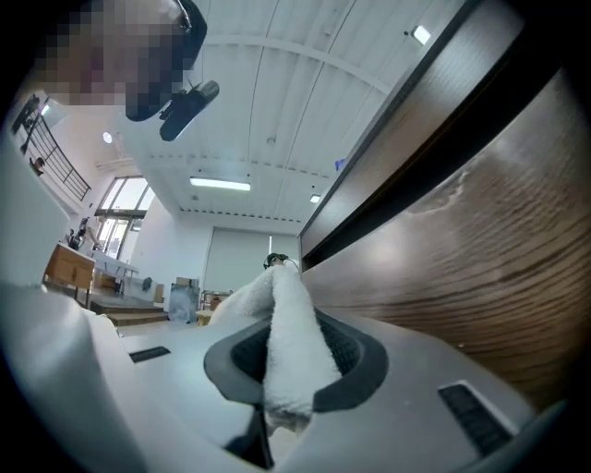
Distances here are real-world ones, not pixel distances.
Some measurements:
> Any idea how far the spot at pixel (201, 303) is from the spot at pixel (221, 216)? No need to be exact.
They're about 9 feet apart.
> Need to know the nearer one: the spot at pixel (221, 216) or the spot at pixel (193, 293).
the spot at pixel (193, 293)
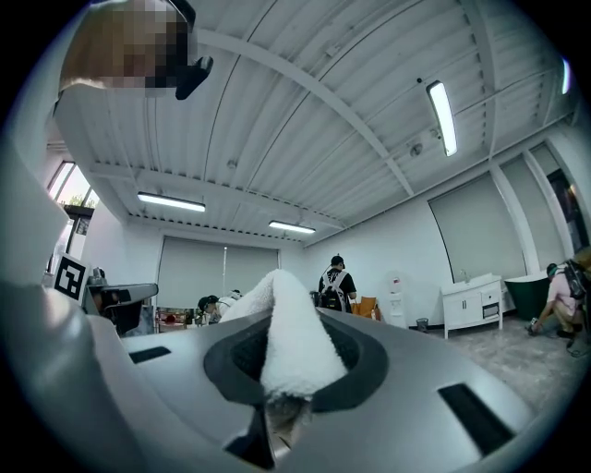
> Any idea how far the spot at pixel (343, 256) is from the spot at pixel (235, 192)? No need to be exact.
They're about 11 feet apart.
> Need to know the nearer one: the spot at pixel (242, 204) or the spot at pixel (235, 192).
the spot at pixel (235, 192)
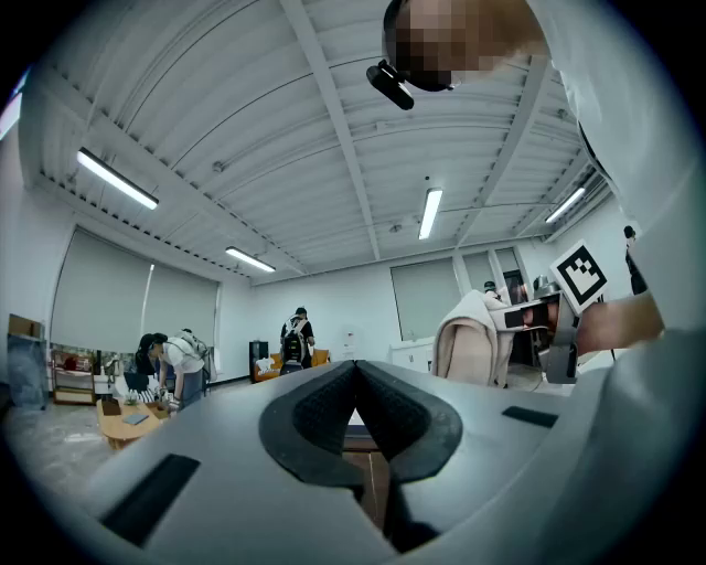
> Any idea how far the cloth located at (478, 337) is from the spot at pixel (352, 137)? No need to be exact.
They're about 6 feet apart.
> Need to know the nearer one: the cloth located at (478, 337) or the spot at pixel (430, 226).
the cloth located at (478, 337)
